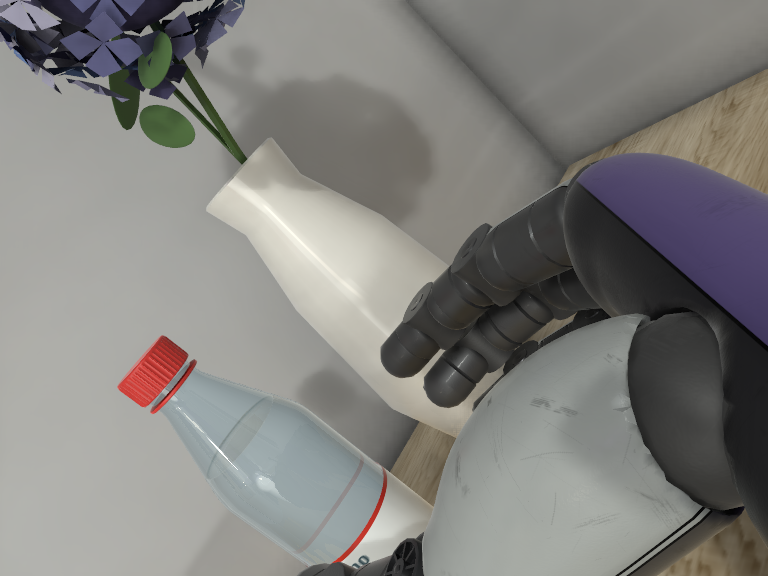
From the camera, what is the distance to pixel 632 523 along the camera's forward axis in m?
0.120

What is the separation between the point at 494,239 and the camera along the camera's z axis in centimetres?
25.8

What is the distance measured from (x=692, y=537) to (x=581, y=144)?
24.32 inches

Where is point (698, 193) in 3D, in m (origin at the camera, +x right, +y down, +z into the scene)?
(0.074, -0.022, 0.148)

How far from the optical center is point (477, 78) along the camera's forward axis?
2.261 ft

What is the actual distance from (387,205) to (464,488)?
48.0cm

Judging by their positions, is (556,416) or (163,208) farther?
(163,208)

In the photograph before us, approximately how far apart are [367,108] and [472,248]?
375 millimetres

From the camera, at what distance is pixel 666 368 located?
118 mm

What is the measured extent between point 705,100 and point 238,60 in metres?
0.412

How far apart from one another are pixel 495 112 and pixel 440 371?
1.459 feet

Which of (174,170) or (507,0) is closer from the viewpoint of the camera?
(174,170)

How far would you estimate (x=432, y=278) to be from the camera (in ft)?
1.389

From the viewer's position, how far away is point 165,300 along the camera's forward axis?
0.493m

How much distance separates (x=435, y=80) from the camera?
0.661 metres

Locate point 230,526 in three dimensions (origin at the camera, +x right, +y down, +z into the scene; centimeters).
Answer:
(-11.8, 18.3, 48.5)

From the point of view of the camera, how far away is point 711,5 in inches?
19.90

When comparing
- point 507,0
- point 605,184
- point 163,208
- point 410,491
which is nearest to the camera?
point 605,184

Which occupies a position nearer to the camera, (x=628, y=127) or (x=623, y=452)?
(x=623, y=452)

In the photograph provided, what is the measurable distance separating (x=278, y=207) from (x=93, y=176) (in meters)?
0.179

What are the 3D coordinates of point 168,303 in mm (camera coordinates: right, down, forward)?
(-168, 12, 494)

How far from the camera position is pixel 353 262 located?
403mm

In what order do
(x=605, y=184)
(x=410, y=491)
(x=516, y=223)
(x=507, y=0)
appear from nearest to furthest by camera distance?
(x=605, y=184) → (x=516, y=223) → (x=410, y=491) → (x=507, y=0)
